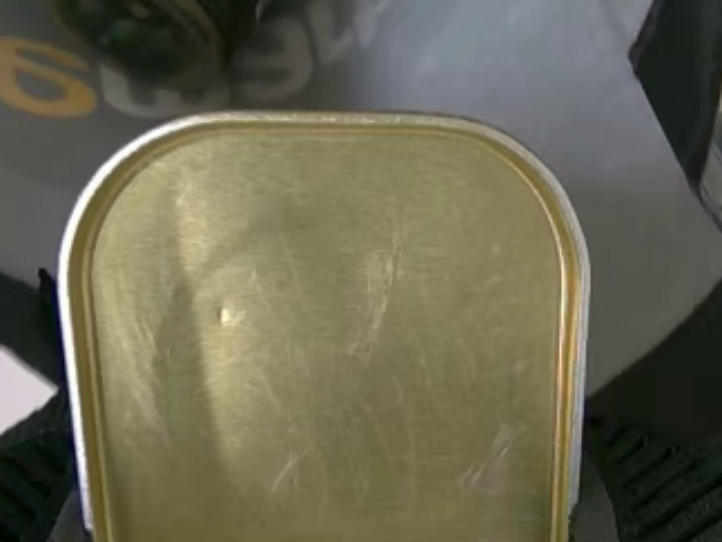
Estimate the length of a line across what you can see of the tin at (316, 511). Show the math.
Actual span ≈ 5.3 cm
Edges: (85, 511), (569, 511)
Apparent span = 569 - 85 = 484 px
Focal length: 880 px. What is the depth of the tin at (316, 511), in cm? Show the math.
Distance from the camera = focal length · actual span / apparent span = 880 · 5.3 / 484 = 9.6 cm
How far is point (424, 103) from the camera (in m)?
0.286
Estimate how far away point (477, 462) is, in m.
0.097
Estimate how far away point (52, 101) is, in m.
0.296
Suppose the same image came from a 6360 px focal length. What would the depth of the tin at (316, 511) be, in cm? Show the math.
Distance from the camera = focal length · actual span / apparent span = 6360 · 5.3 / 484 = 69.6 cm
